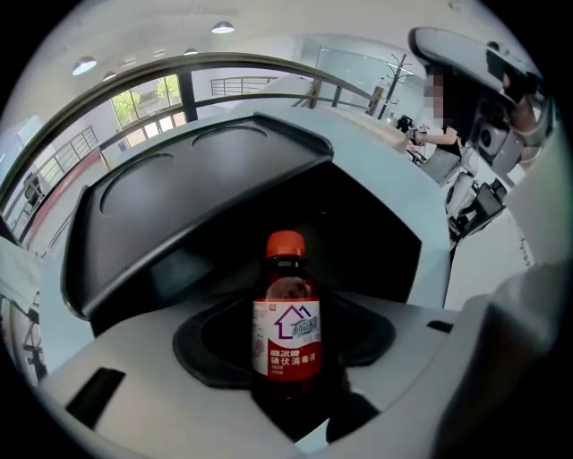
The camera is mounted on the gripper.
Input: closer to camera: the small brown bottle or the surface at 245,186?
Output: The small brown bottle is closest.
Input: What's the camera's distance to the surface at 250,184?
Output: 9.0 centimeters or so.
